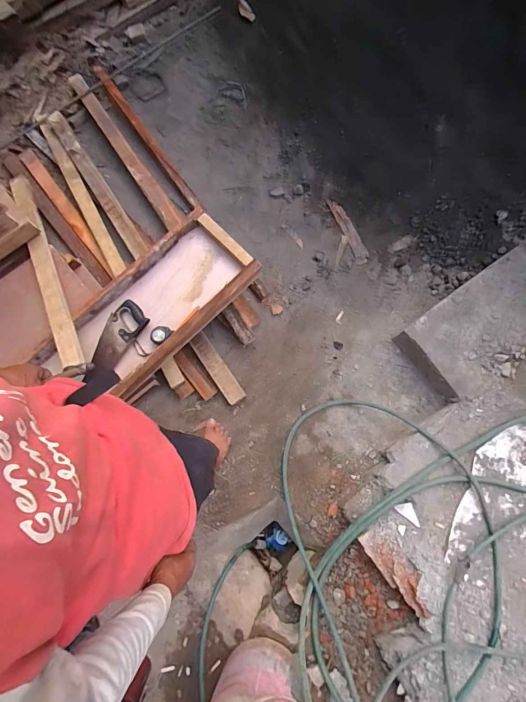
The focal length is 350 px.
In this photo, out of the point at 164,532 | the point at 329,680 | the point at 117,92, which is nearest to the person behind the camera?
the point at 164,532

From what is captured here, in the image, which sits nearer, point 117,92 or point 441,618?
point 441,618

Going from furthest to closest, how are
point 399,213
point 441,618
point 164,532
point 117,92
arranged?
point 117,92 > point 399,213 > point 441,618 > point 164,532

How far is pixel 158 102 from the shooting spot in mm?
1585

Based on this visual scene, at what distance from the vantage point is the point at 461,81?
1.318 metres

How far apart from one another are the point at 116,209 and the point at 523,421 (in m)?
1.658

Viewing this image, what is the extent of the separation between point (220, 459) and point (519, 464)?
980 mm

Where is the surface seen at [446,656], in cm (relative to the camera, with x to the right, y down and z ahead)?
(49.7, 82.9, 96.1)

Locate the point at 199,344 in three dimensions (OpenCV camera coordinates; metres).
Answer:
(-0.238, -0.023, 1.320)

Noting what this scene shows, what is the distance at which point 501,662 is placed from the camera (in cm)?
98.9

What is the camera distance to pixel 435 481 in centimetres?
111.6

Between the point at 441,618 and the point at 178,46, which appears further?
the point at 178,46

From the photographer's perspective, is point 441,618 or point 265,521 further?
point 265,521

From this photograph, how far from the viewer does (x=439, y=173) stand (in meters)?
1.346

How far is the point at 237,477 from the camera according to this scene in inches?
49.87

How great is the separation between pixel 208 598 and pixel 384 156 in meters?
1.750

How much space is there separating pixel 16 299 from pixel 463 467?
1612 mm

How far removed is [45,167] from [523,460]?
6.959 ft

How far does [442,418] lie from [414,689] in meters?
0.766

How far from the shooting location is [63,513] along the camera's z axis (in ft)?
0.864

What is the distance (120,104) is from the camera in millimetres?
1549

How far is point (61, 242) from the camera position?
4.689ft

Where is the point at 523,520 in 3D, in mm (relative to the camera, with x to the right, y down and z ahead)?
(795, 517, 1079)
